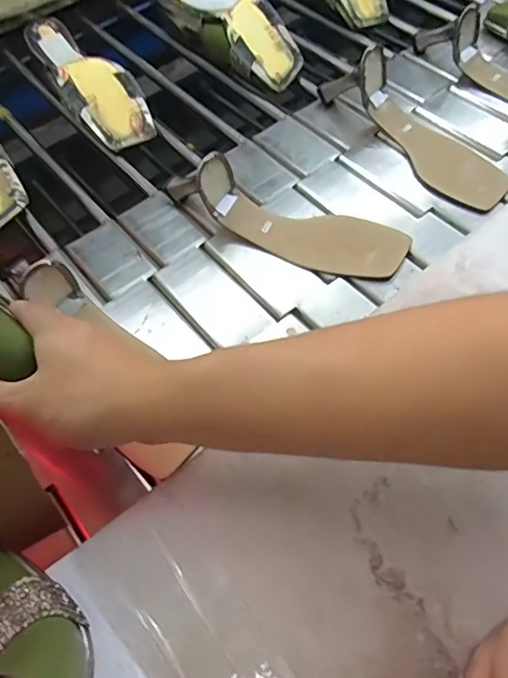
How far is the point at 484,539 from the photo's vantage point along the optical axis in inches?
12.28

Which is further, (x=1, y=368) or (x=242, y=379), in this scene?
(x=1, y=368)

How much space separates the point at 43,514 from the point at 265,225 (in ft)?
1.11

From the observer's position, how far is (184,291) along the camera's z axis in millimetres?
506

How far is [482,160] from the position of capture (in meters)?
0.56

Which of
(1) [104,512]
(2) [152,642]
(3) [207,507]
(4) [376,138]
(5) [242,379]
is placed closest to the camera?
(5) [242,379]

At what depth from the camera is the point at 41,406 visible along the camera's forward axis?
0.29 m

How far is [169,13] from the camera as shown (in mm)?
719

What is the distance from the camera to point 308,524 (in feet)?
1.06

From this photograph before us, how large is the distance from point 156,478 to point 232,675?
15.8cm

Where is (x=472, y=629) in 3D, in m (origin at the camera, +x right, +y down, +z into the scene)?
(0.125, 0.166, 0.284)

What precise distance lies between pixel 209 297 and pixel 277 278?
6.9 cm

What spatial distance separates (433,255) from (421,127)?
189mm

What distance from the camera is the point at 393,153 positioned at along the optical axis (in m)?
0.59

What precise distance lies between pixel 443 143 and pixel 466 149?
0.087 ft

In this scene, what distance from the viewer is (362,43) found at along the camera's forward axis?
2.419 ft

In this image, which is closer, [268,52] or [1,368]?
[1,368]

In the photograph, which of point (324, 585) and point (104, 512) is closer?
point (324, 585)

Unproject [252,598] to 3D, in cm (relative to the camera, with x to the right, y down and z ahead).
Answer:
(-0.1, 15.6, 30.4)

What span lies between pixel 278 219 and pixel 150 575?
358mm

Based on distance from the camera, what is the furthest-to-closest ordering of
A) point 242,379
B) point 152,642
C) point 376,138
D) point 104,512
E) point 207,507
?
point 376,138 → point 104,512 → point 207,507 → point 152,642 → point 242,379

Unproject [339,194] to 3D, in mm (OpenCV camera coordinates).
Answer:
(92, -156, 563)

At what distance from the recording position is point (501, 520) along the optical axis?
320 millimetres
